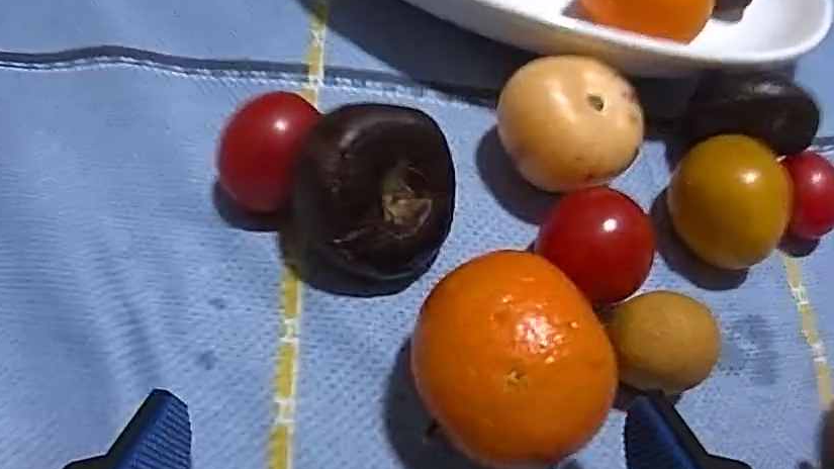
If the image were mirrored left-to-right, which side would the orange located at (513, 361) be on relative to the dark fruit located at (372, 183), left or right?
Left
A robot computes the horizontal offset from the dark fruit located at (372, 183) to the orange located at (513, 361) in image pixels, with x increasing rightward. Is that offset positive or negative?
Positive
